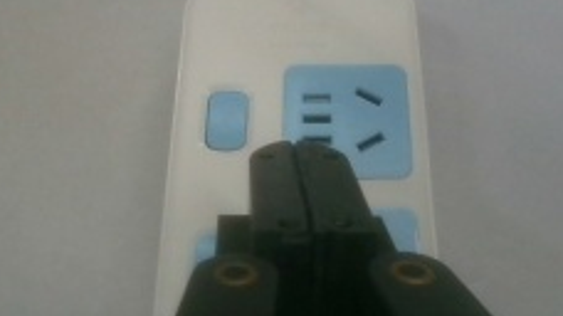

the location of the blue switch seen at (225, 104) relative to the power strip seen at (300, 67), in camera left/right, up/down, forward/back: 2 cm to the left, 1 cm down and 0 cm back
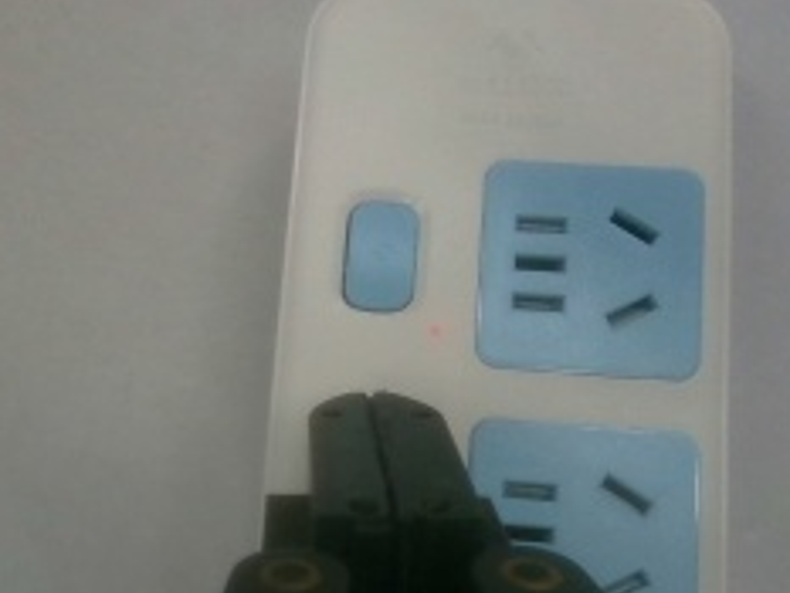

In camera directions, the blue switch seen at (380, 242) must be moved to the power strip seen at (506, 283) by 2 cm to the right, 1 cm down and 0 cm back.
